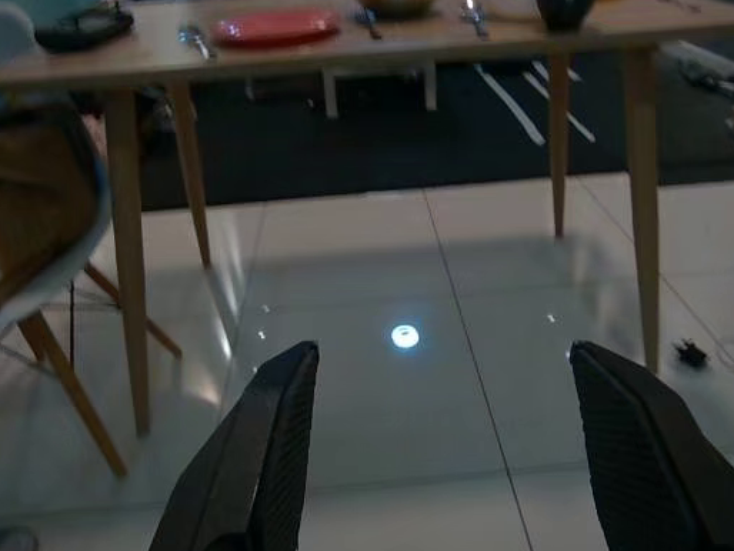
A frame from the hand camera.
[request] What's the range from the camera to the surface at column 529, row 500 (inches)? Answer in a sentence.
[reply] Seen from the camera, the surface at column 529, row 500 lies at a depth of 37.5 in.
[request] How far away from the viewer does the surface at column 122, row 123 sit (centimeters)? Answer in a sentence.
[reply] Along the camera's viewing axis, the surface at column 122, row 123 is 89.6 cm out.
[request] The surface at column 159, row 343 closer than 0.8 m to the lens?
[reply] No
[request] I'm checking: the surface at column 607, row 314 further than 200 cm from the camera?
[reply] No
